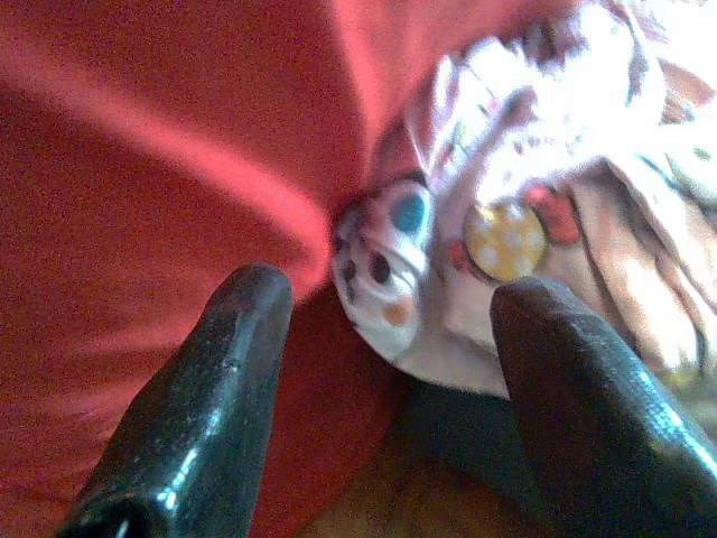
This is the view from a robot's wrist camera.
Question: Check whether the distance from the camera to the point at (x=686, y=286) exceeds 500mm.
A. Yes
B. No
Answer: B

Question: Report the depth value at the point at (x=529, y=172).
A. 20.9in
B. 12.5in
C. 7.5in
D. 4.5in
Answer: B

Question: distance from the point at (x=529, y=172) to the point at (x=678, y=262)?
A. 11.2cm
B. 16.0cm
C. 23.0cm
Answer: A

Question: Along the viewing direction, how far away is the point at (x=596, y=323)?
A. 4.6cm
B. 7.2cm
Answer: B

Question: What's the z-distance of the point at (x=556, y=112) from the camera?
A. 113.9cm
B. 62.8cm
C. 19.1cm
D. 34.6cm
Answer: D

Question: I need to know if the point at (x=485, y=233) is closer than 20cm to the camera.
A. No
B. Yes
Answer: A

